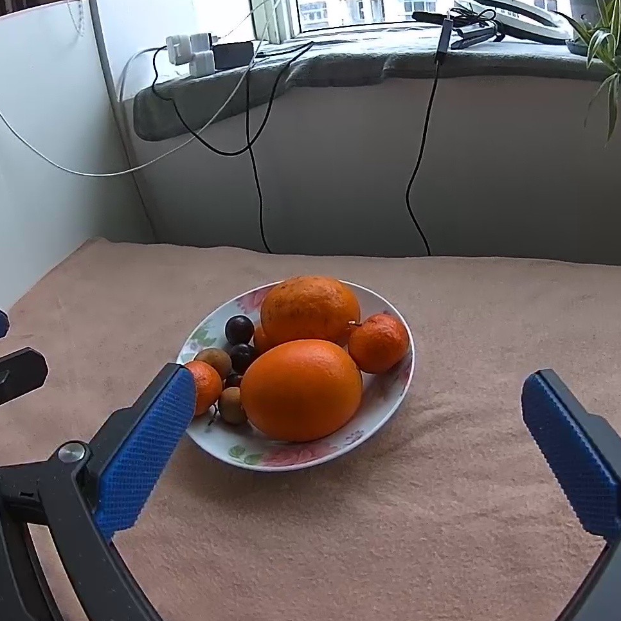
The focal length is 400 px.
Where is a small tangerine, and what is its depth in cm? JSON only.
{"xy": [380, 343], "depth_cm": 24.5}
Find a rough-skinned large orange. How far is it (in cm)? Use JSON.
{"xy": [310, 307], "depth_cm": 25.8}
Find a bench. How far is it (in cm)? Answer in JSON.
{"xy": [418, 559], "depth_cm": 16.9}
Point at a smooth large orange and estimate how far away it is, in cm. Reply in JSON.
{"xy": [303, 390], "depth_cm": 21.3}
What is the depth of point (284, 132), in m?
0.51
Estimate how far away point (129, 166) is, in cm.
61.4
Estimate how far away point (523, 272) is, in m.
0.36
